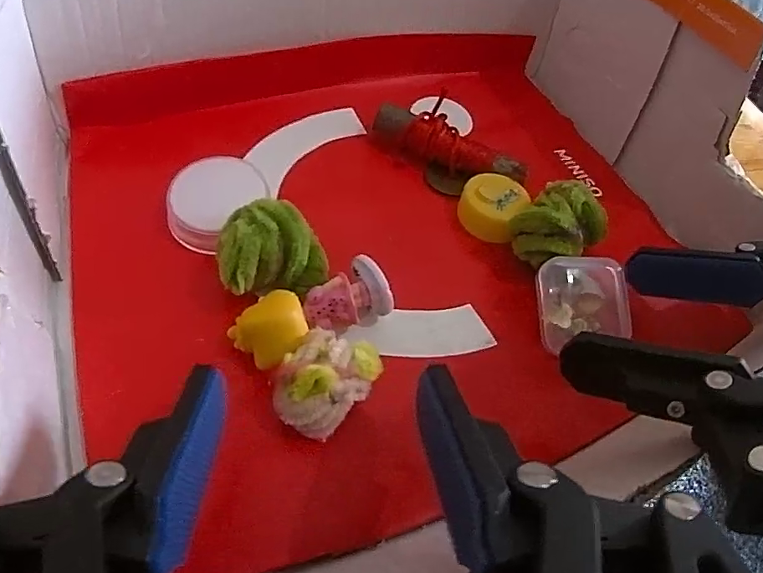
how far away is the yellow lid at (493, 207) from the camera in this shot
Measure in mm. 193 mm
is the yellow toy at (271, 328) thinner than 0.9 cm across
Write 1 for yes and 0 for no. 0
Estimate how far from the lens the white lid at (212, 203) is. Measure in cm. 18.4 cm
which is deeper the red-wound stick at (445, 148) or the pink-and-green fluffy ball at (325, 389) the red-wound stick
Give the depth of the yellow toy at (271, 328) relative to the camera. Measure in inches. 5.7 in
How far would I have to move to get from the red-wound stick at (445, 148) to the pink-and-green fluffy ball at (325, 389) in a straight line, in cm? 12.7 cm
